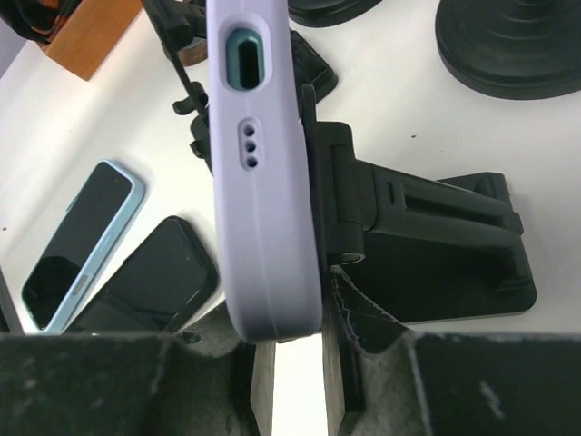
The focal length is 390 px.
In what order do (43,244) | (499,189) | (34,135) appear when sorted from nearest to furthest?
(499,189) < (43,244) < (34,135)

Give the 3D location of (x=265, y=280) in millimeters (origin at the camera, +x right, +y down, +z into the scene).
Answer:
(-4, 11, 69)

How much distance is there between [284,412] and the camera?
8.44 inches

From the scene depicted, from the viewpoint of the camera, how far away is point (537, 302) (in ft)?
0.563

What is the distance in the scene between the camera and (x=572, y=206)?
0.177 metres

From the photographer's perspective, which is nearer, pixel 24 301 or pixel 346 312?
pixel 346 312

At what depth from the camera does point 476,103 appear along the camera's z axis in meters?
0.216

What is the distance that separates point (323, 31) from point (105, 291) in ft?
0.847

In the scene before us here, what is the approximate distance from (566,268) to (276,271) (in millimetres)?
162

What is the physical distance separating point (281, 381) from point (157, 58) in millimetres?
332

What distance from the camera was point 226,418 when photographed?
55mm

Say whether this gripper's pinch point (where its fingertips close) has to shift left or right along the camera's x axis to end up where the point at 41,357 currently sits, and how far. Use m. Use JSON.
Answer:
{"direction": "left", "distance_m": 0.025}

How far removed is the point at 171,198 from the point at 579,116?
0.274 m

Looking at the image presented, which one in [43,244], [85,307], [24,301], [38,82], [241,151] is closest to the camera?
[241,151]

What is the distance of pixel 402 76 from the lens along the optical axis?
0.245m

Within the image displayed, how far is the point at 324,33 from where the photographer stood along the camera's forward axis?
0.292 m

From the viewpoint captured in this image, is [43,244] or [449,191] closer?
[449,191]

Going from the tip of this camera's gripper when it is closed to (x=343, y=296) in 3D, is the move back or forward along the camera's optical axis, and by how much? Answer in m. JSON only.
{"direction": "back", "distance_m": 0.049}

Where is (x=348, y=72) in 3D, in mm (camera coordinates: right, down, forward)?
(40, -100, 269)

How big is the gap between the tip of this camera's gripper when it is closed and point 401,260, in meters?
0.059

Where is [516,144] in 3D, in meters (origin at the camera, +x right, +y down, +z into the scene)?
(0.117, -0.038, 0.197)

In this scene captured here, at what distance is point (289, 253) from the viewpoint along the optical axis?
0.230 feet

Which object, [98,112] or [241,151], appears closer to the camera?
[241,151]

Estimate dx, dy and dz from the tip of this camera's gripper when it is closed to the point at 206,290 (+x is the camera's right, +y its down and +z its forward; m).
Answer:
(-0.059, 0.030, 0.111)

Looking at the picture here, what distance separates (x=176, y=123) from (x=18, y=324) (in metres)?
0.240

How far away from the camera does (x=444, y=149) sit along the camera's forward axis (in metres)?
0.217

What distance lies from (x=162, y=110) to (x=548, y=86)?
0.303 metres
